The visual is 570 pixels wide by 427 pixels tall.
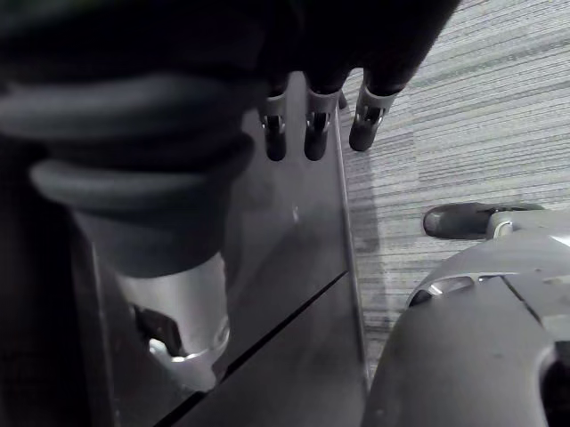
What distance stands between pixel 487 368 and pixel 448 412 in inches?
1.23

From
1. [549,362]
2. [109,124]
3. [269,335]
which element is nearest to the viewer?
[109,124]

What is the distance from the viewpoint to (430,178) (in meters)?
0.54

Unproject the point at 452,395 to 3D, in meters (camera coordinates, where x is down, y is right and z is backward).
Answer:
(0.043, 0.044, -0.066)

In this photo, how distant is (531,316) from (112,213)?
0.373 feet

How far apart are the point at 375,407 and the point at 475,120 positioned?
0.60 meters

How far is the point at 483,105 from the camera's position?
50.2 centimetres

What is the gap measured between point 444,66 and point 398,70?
0.58 m

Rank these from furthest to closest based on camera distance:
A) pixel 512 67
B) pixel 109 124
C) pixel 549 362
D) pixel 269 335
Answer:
pixel 512 67 > pixel 269 335 > pixel 549 362 > pixel 109 124

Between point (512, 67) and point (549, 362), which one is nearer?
point (549, 362)

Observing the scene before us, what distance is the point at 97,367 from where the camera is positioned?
0.09 metres

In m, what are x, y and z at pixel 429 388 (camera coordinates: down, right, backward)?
(0.044, 0.040, -0.071)

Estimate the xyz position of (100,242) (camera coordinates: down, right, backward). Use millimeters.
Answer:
(4, -36, -55)

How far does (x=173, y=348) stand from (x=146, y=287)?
0.074 feet

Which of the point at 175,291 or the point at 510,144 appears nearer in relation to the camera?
the point at 175,291

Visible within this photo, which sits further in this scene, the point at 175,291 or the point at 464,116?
the point at 464,116

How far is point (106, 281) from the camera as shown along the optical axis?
0.09 meters

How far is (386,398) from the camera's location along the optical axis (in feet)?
0.26

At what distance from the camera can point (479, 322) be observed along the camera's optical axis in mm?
83

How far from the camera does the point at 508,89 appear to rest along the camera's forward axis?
1.589ft

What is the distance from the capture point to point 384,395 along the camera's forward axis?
0.08 meters

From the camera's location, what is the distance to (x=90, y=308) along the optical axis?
87 millimetres

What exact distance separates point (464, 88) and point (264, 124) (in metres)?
0.56
